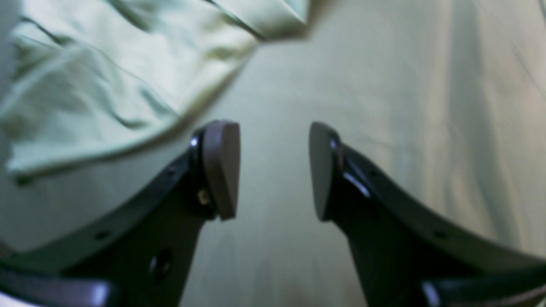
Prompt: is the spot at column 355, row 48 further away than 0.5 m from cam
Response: no

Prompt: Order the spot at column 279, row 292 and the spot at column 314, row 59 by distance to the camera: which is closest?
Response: the spot at column 279, row 292

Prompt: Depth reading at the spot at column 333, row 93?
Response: about 0.225 m

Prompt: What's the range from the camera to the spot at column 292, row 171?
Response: about 0.212 m

